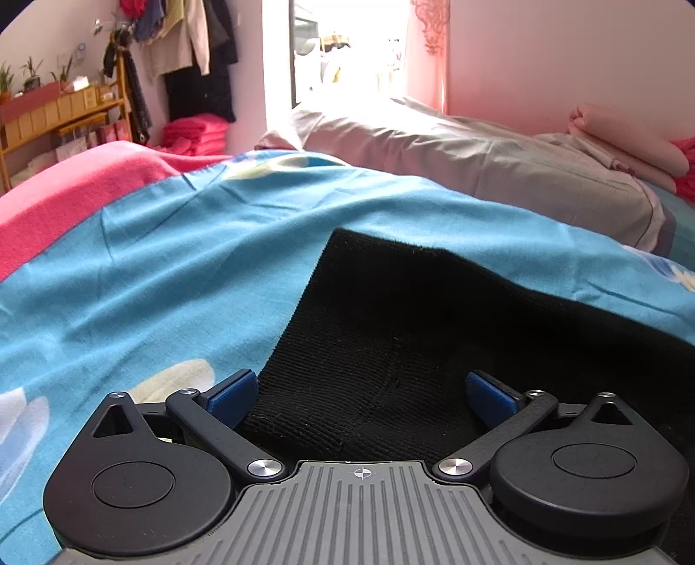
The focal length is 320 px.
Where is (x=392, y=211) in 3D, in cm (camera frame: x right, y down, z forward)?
(2.9, -7.6, 28.4)

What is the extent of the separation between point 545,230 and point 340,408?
0.283 meters

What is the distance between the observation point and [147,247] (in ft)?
0.809

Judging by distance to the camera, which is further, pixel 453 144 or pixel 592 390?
pixel 453 144

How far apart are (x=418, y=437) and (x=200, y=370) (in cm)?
12.5

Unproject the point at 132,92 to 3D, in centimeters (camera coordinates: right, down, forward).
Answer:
(-111.7, -99.7, 105.8)

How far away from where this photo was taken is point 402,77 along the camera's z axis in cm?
120.8

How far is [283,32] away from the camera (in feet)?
4.485

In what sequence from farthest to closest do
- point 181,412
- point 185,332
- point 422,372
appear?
point 185,332 → point 422,372 → point 181,412

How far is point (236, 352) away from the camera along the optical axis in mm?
178

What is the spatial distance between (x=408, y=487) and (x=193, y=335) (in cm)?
17.6

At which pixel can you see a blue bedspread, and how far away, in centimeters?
(174,278), 21.6 centimeters

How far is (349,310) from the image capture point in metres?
0.182

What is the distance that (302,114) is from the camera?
85.9cm

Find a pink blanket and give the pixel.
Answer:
(70, 191)

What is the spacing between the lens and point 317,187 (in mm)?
344

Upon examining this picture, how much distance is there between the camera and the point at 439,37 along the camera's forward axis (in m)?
1.008

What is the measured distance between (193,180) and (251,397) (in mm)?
322

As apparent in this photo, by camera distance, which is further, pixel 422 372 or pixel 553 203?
pixel 553 203

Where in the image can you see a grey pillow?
(478,161)

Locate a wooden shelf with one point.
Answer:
(49,124)
